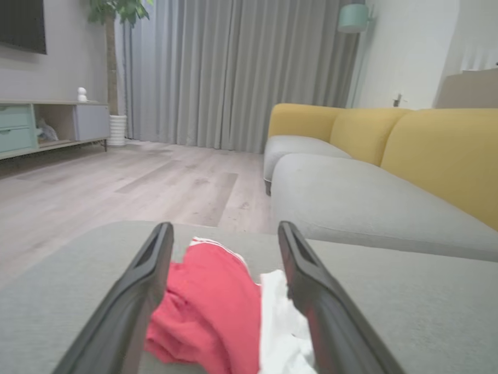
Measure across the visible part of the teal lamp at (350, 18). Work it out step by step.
Actual span ≈ 28.5 cm
Edge pixels: (339, 18), (369, 18)
Span in the image = 369 − 339 = 30 px
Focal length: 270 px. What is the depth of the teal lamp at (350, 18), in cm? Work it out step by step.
Depth = focal length × actual span / span in the image = 270 × 28.5 / 30 = 256.5 cm
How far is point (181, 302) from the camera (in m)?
0.223
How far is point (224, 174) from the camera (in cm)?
237.0
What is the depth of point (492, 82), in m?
1.174
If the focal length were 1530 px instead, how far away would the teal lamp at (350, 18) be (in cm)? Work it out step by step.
Depth = focal length × actual span / span in the image = 1530 × 28.5 / 30 = 1453.5 cm
